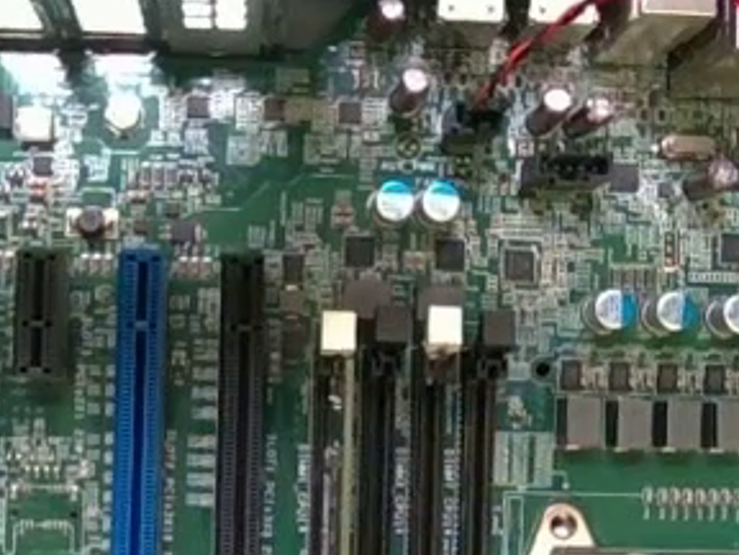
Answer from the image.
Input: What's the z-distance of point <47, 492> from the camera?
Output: 19.9 cm
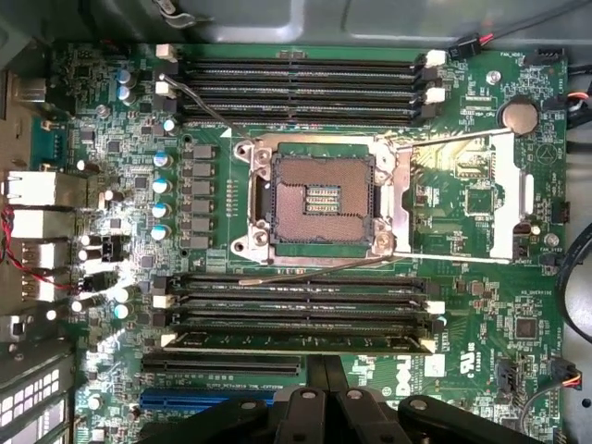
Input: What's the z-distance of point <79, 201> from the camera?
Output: 20.7 cm
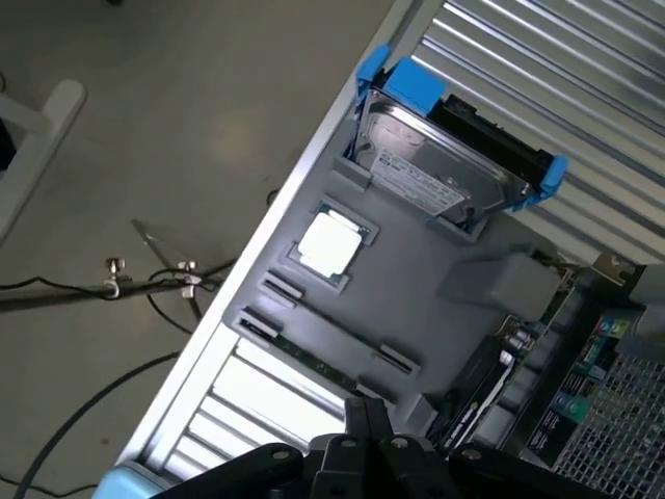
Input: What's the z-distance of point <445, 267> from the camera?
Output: 34.7 cm
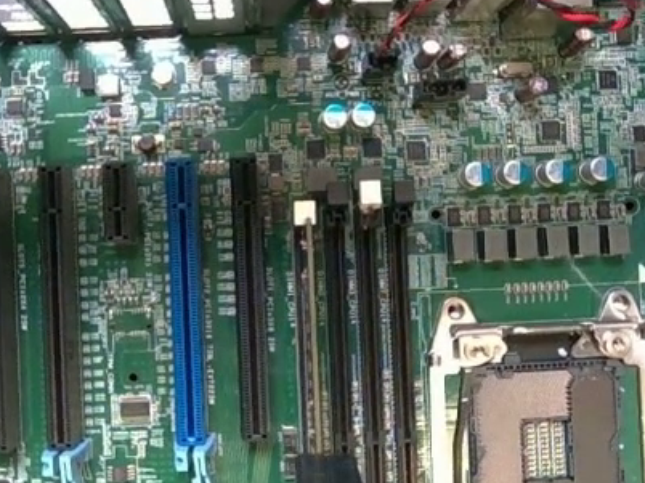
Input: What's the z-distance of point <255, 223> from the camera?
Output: 20.3 cm
